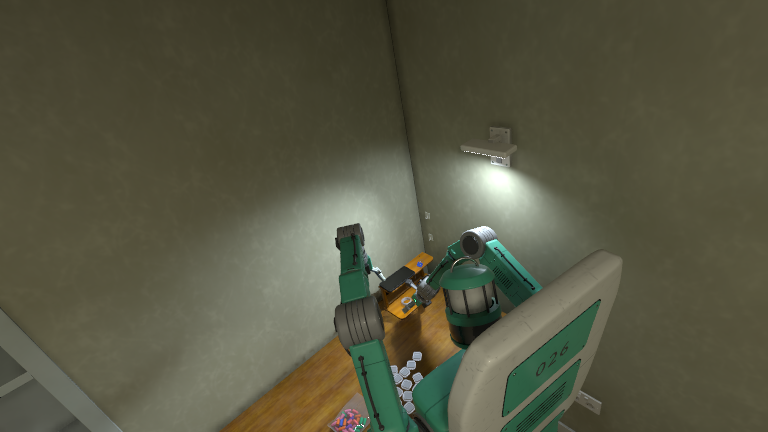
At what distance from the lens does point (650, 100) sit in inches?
37.14

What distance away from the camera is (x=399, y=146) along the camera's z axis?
165.9cm

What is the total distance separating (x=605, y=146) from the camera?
42.33 inches

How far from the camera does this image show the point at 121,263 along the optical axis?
3.425 feet

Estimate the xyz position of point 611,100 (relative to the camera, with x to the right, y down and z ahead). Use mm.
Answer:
(617, -313, 1008)

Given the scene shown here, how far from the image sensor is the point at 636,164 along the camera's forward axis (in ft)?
3.405

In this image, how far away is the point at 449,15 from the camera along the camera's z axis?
123.9 cm

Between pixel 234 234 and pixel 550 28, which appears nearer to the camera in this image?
pixel 550 28

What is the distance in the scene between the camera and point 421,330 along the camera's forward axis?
1.640 m

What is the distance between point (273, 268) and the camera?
1.387 m

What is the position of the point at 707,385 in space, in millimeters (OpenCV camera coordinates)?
(1040, 545, 1195)

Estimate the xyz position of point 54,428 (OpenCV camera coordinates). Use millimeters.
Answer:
(-1158, 747, 1307)

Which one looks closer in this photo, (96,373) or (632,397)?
(96,373)

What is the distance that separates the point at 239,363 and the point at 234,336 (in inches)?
4.94

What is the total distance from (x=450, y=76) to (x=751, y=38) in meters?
0.793

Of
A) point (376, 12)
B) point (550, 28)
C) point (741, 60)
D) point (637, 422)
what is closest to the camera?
point (741, 60)

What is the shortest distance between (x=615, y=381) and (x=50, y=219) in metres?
1.930

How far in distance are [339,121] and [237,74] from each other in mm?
404

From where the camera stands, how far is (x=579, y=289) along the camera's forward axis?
641 mm

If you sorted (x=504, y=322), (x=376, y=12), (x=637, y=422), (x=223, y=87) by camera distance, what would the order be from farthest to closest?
1. (x=637, y=422)
2. (x=376, y=12)
3. (x=223, y=87)
4. (x=504, y=322)

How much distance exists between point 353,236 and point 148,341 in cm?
73.4

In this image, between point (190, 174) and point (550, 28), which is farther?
point (190, 174)

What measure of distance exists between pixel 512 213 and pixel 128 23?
132.8cm
